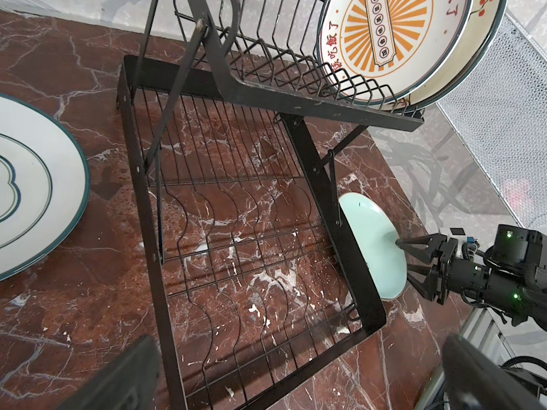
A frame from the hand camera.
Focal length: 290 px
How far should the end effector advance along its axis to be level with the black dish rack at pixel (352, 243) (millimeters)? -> 304 mm
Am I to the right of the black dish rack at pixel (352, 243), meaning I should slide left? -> no
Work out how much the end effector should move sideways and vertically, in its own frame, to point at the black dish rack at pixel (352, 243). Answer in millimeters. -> 84 mm right / 189 mm down
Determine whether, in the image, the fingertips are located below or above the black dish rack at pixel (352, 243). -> below
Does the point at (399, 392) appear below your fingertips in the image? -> yes
